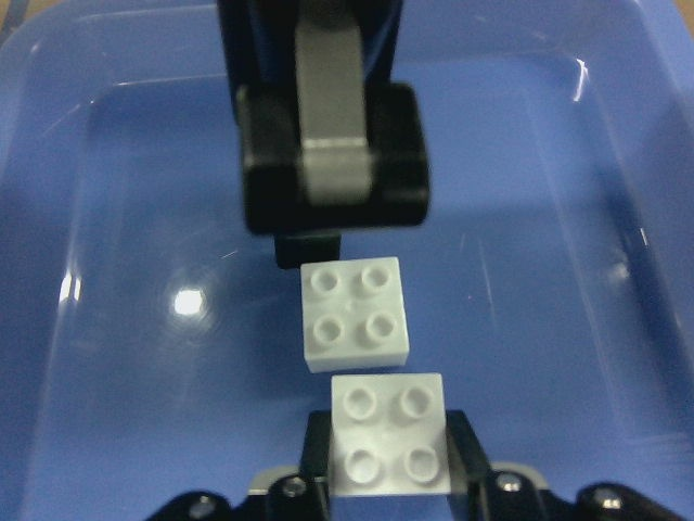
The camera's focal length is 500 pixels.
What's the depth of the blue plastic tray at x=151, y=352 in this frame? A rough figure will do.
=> Around 175mm.
